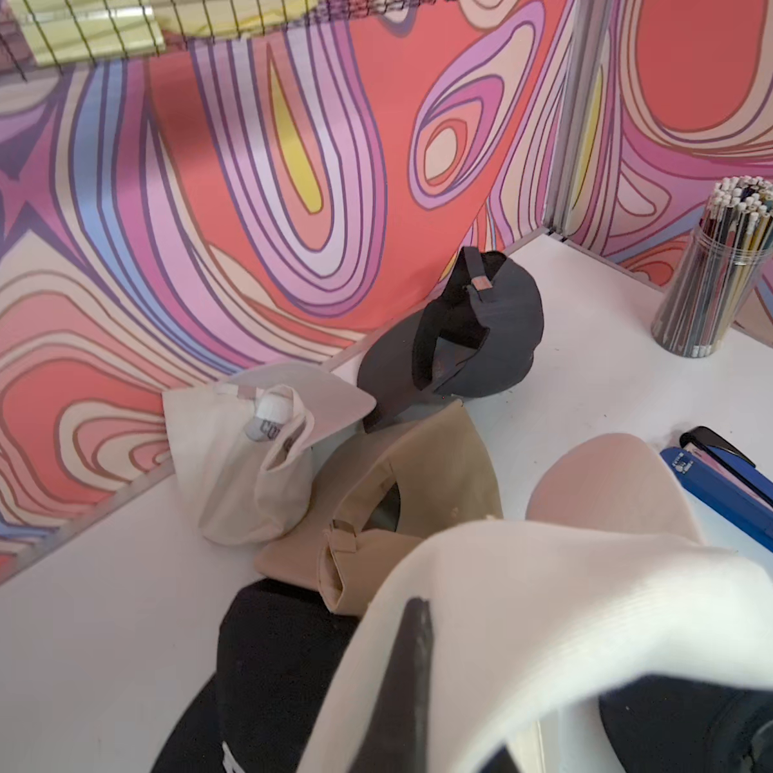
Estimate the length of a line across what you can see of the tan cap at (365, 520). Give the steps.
Actual size: about 20.3 cm
Endpoints: (280, 580), (481, 439)
Apparent size = sqrt((481 - 280)^2 + (580 - 439)^2) = 246 px
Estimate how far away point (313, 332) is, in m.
0.577
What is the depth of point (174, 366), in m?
0.470
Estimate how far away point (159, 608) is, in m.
0.392
